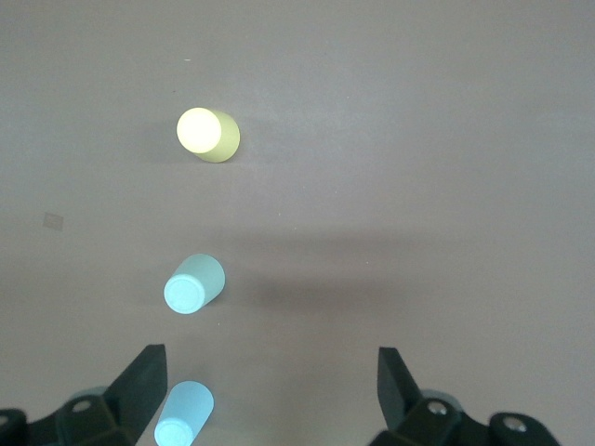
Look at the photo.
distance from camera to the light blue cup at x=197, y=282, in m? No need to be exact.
It's about 0.48 meters away.
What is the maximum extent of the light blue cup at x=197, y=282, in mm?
around 98 millimeters
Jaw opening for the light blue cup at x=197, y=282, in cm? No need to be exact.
I'd say 6 centimeters.
